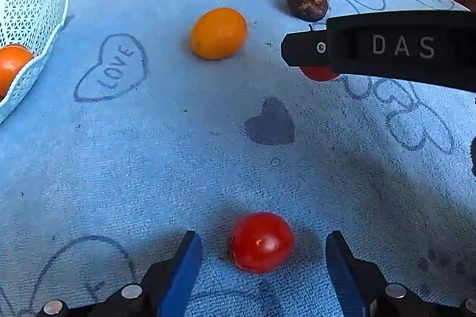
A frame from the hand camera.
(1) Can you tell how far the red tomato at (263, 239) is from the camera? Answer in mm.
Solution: ~108 millimetres
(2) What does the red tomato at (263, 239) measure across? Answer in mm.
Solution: ~25 millimetres
